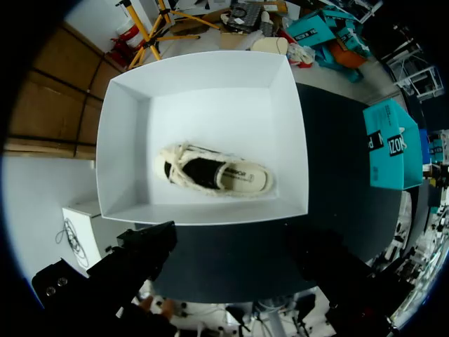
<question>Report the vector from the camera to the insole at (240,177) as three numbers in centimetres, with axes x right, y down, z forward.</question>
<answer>(2.1, 0.7, 31.7)</answer>
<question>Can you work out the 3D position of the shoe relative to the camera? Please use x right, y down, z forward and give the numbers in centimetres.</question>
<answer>(-3.7, -0.3, 27.5)</answer>
